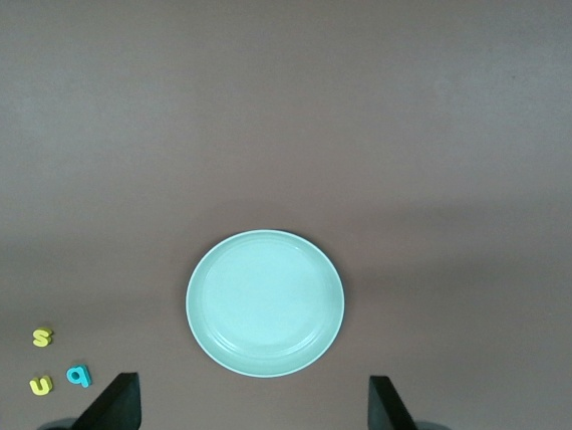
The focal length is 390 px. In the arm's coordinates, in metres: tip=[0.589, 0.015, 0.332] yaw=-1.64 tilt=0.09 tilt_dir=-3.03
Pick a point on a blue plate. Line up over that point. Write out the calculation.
Blue plate: at (266, 291)
Spot straight below the gripper: (267, 236)
Gap right in the picture ≈ -0.003 m
Gap up in the picture ≈ -0.074 m
Picture right, in the arm's axes = (cos(yaw), sin(yaw)) = (cos(-1.64), sin(-1.64)) = (-0.069, -0.998)
Picture up, in the arm's axes = (-sin(yaw), cos(yaw)) = (0.998, -0.069)
Move = gap right × picture right + gap up × picture up = -0.003 × (-0.069, -0.998) + (-0.074) × (0.998, -0.069) = (-0.074, 0.008) m
Goal = tip + move = (0.589, 0.015) + (-0.074, 0.008) = (0.515, 0.023) m
Distance to move = √((-0.074)² + 0.008²) = 0.074 m
Already lined up (within 0.02 m)? 0.074 ≥ 0.02, so no
